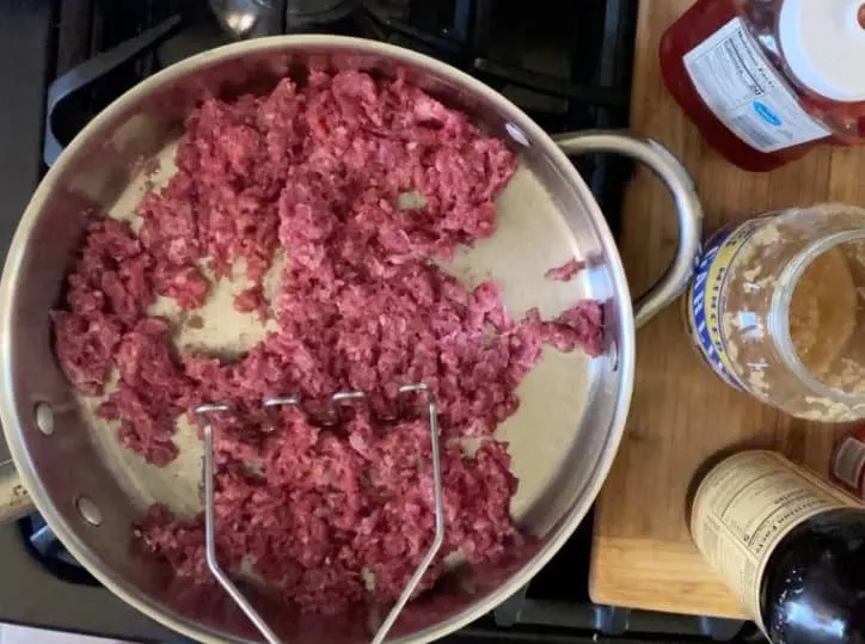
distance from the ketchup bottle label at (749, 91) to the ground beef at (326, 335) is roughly 24 centimeters
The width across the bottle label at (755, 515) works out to 6 centimeters.
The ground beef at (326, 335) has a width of 26 centimeters.
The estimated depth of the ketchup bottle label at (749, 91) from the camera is 71 centimeters.
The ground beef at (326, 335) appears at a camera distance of 79 centimeters.
